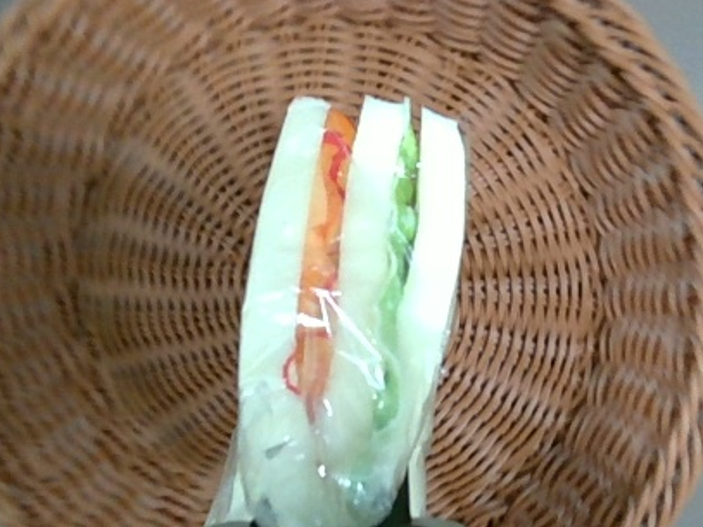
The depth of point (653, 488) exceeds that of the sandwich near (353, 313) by 8 centimetres.
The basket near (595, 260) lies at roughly 26 centimetres from the camera.
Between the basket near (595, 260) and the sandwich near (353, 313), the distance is 16 centimetres.
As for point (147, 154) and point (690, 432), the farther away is point (147, 154).
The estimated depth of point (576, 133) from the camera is 25 centimetres.
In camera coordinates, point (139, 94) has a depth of 27 centimetres.
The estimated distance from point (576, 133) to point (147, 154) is 17 centimetres.
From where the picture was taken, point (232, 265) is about 28 centimetres away.
